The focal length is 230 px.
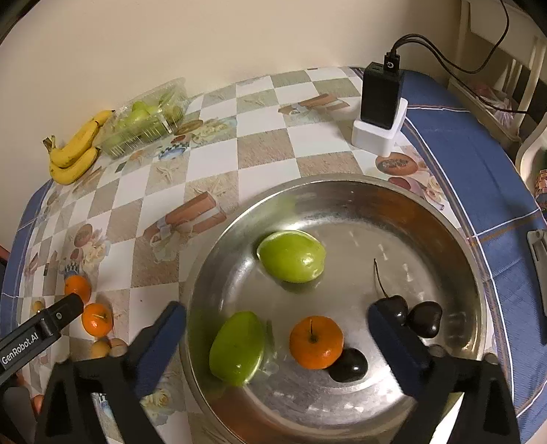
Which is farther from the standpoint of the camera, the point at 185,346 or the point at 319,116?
the point at 319,116

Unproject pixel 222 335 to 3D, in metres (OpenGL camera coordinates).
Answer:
(-0.036, -0.078, -0.140)

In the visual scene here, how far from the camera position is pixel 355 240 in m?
0.186

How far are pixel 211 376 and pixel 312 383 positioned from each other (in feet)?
0.246

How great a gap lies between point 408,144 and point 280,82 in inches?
9.49

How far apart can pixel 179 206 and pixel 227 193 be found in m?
0.059

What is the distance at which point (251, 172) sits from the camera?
24.8cm

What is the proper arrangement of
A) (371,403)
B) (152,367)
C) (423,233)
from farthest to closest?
1. (423,233)
2. (371,403)
3. (152,367)

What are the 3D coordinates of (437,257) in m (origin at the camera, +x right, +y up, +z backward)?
(0.138, -0.027, -0.153)

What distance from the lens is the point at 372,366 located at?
0.435ft

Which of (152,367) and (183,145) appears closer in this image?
(152,367)

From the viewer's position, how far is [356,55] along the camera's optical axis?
34.1 cm

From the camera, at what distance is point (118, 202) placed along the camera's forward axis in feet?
0.894

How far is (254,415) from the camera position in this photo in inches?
4.68

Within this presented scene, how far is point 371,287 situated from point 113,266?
0.912 feet

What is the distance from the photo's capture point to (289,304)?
0.169 metres

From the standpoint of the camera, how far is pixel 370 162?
0.230 meters

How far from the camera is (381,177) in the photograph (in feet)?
0.711

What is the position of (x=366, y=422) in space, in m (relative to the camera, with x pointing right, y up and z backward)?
(0.070, -0.147, -0.108)

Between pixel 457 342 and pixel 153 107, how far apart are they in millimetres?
531

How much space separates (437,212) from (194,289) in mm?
204

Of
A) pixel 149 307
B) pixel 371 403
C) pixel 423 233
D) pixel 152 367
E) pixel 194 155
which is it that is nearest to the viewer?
pixel 152 367

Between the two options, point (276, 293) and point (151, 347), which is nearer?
point (151, 347)
